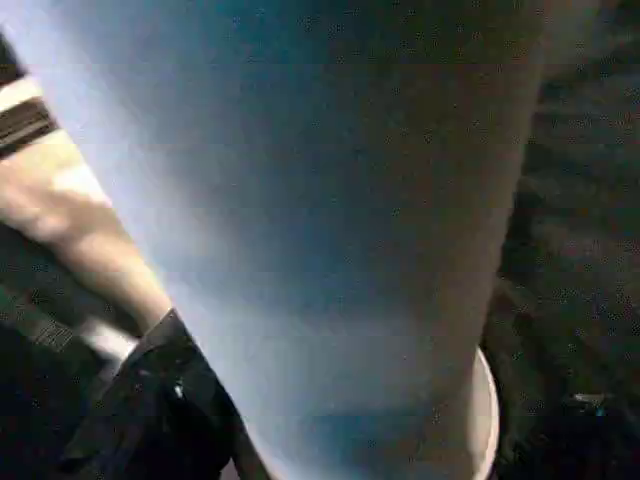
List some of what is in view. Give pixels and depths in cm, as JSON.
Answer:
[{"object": "upright leg", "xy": [329, 221], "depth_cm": 4.3}]

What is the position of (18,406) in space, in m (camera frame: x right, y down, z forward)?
(-0.128, 0.069, 0.166)

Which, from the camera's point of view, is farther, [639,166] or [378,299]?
[639,166]

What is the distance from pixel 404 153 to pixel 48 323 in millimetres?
217

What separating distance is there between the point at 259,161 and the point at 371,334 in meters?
0.027

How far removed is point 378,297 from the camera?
0.049 m

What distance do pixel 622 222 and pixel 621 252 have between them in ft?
0.070

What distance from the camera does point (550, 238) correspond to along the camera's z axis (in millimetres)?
198

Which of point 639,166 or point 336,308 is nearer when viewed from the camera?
point 336,308

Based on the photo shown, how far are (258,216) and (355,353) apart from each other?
0.024 m

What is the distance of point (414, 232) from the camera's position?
0.045 metres

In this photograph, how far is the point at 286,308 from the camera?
1.97 inches

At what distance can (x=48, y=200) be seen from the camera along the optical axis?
0.225 metres

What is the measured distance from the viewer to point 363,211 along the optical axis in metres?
0.043

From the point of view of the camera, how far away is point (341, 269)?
4.6 cm

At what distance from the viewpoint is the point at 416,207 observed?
44 mm

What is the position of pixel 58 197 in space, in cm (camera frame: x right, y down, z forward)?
(-15.0, -2.7, 22.5)

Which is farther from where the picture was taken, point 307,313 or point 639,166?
point 639,166
